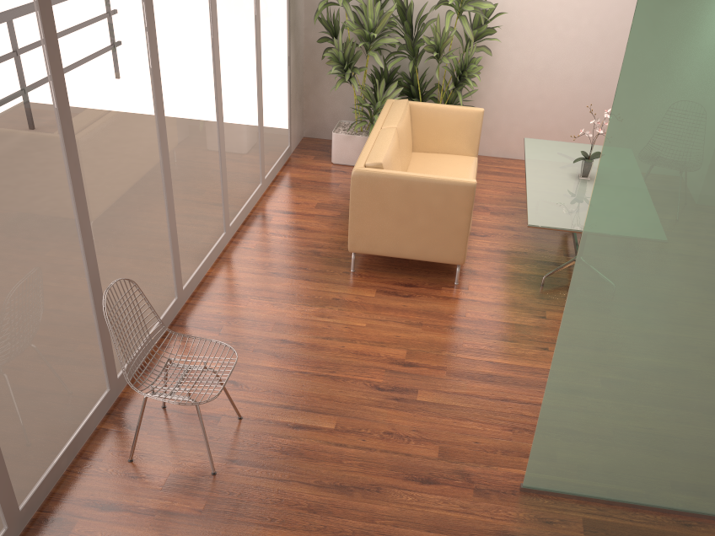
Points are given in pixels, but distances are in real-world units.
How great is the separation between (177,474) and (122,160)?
1662 mm

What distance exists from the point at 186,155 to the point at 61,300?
167cm

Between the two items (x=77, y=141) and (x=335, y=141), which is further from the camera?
(x=335, y=141)

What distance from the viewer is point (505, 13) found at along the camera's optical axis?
7.35 metres

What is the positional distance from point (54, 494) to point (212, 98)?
114 inches

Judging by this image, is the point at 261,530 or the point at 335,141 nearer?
the point at 261,530

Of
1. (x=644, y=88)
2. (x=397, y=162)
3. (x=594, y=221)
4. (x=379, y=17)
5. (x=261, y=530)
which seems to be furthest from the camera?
(x=379, y=17)

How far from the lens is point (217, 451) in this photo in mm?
3834

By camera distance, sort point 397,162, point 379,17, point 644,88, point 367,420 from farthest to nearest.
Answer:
1. point 379,17
2. point 397,162
3. point 367,420
4. point 644,88

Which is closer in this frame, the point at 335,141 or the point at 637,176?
the point at 637,176

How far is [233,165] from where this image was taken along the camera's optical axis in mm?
5876

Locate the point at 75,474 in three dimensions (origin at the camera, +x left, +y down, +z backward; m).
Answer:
(1.41, 1.03, -3.64)

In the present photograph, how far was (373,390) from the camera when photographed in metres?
4.35

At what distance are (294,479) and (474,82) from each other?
180 inches

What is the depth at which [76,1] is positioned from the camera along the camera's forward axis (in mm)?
3438

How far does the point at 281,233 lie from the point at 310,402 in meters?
2.21

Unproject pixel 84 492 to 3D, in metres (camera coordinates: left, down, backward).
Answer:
(1.33, 1.09, -3.53)

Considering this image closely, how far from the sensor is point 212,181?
17.9 feet

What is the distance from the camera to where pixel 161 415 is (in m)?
4.07

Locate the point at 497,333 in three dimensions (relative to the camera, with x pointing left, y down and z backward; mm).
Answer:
(-941, 438, -4963)

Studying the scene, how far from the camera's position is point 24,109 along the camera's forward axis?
3.10 meters

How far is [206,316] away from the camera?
16.4 feet

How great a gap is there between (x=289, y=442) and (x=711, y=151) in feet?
7.96
